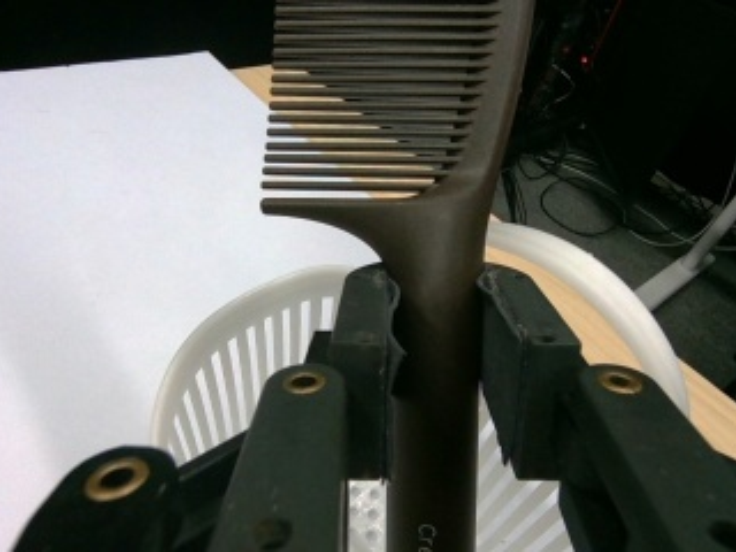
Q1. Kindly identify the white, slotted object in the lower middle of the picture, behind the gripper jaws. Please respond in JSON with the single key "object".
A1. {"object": "plastic basket"}

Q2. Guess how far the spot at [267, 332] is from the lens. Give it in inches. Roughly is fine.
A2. Its depth is about 6 in.

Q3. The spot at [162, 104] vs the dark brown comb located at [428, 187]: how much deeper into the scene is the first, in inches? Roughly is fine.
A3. The spot at [162, 104] is farther by 12 in.

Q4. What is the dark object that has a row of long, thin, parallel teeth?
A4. It is a comb.

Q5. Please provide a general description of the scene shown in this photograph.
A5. A black robotic gripper is positioned around the handle of a dark brown comb, above a white slotted plastic basket. The basket rests on a light wooden surface, part of which is covered by a large white sheet. Cables and a grey floor are visible in the dim background.

